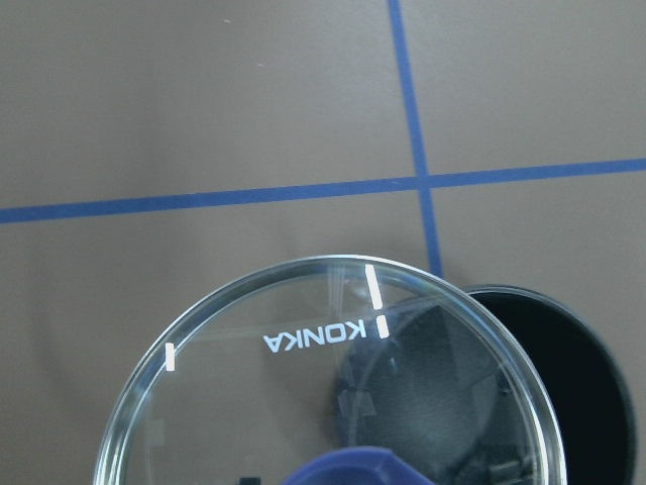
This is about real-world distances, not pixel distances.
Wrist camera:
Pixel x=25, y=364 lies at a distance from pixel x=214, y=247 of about 0.153m.
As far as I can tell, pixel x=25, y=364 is 0.326m from the camera.
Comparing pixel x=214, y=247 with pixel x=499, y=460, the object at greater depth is pixel x=214, y=247.
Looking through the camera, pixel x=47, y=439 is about 0.321m away.
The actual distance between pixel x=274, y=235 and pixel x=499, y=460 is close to 0.206m.
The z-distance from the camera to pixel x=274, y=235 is 0.344m.
